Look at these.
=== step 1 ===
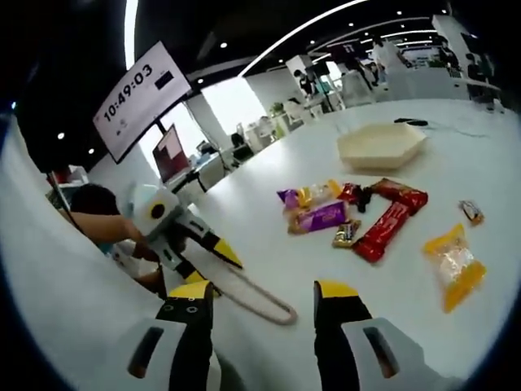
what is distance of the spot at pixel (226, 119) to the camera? approx. 442.7 centimeters
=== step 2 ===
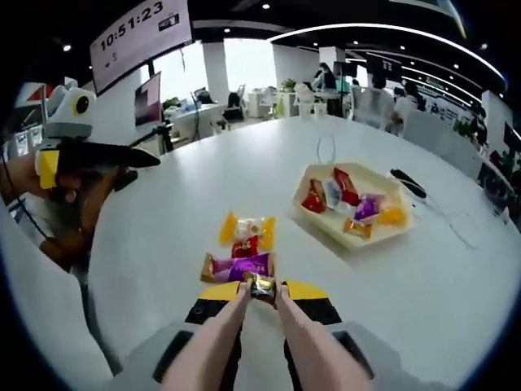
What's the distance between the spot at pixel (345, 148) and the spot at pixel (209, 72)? approx. 476.7 centimeters
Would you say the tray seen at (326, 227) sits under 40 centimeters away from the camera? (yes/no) yes
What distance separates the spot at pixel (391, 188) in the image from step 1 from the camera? approx. 18.6 centimeters
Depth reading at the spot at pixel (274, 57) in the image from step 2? approx. 396.2 centimeters
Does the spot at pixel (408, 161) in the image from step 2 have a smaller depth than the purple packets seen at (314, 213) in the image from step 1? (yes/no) no
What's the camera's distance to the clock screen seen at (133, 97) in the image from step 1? approx. 52.7 centimeters
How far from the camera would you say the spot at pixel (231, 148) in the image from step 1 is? approx. 231.2 centimeters
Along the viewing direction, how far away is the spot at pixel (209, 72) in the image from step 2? approx. 347.4 centimeters
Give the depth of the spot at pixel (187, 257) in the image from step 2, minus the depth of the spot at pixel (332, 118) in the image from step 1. -60.2 centimeters
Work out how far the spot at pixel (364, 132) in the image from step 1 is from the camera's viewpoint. approx. 36.3 centimeters
